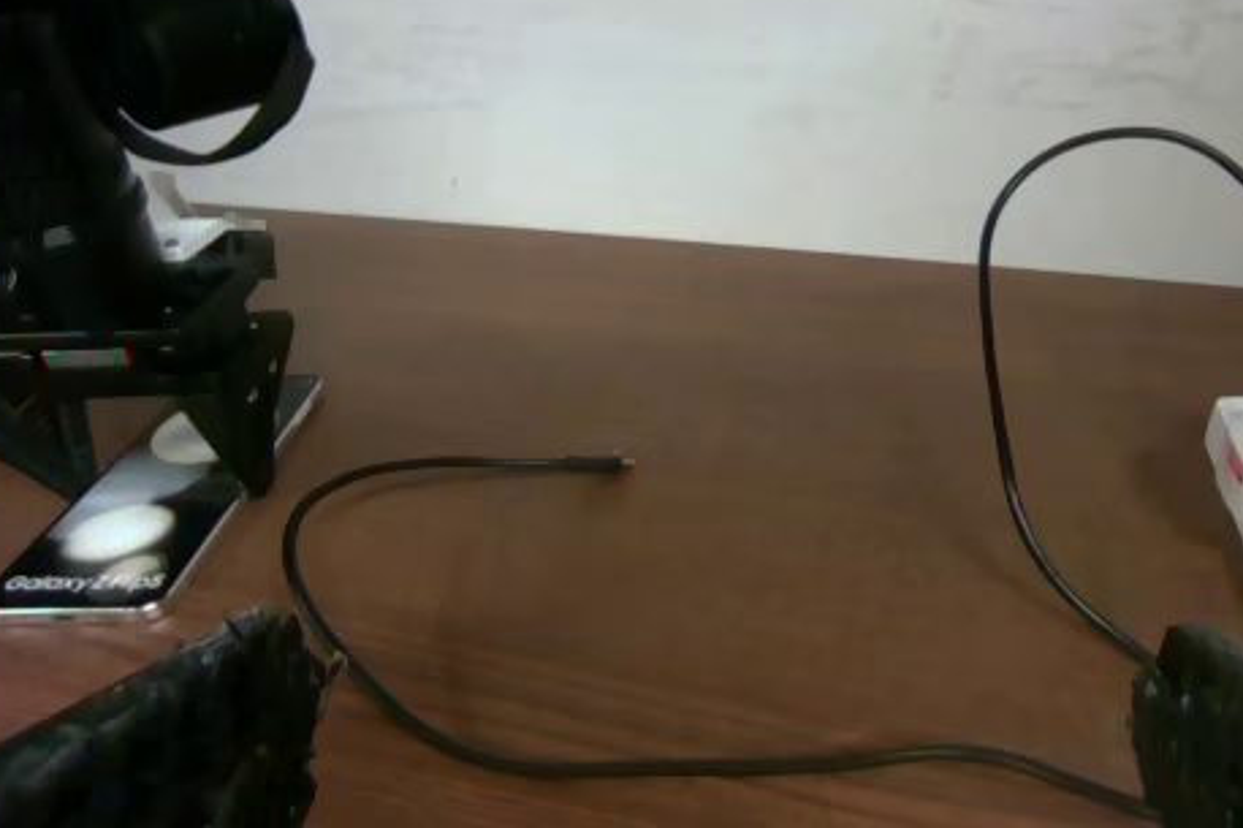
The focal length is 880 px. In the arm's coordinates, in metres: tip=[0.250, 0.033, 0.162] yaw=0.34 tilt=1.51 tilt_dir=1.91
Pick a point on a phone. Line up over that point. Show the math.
Phone: pixel (107, 566)
Spot straight below the gripper: below the image
Gap right in the image ≈ -0.254 m
Gap up in the image ≈ 0.194 m
Image right, in the arm's axes = (cos(yaw), sin(yaw)) = (cos(0.34), sin(0.34)) = (0.943, 0.333)
Image up, in the arm's axes = (-sin(yaw), cos(yaw)) = (-0.333, 0.943)
Move = gap right × image right + gap up × image up = -0.254 × (0.943, 0.333) + 0.194 × (-0.333, 0.943) = (-0.304, 0.098) m
Target = tip + move = (0.250, 0.033) + (-0.304, 0.098) = (-0.054, 0.131) m
Distance to move = √((-0.304)² + 0.098²) = 0.319 m
Lined up before moving (within 0.02 m)? 0.319 ≥ 0.02, so no
